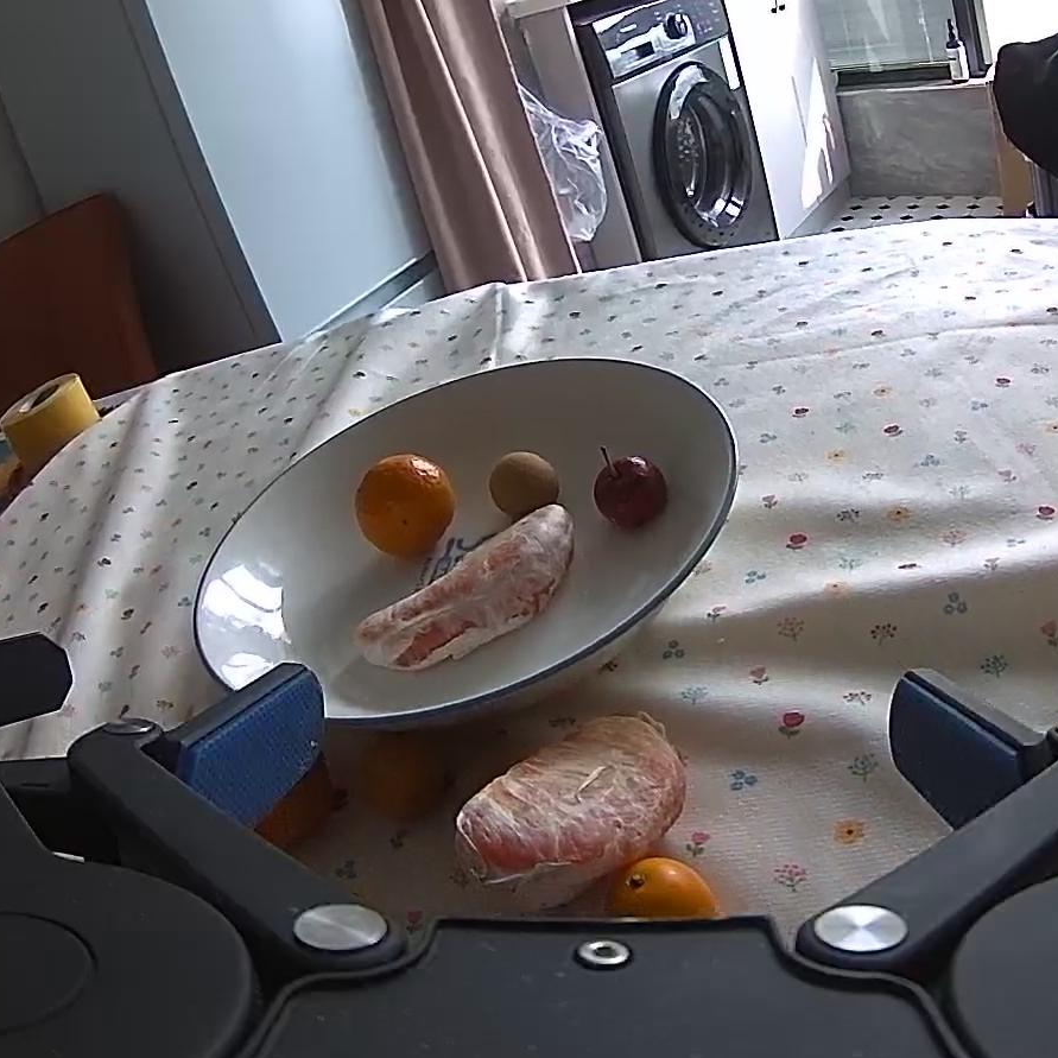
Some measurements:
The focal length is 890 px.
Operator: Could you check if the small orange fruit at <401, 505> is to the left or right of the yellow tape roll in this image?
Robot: right
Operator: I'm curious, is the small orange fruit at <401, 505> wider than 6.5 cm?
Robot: no
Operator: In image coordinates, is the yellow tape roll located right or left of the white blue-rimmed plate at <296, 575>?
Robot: left
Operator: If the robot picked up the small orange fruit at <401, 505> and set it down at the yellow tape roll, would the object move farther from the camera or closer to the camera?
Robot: farther
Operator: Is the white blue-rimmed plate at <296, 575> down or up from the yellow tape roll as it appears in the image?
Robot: down
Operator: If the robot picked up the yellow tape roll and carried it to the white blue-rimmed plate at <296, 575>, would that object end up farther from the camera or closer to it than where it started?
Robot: closer
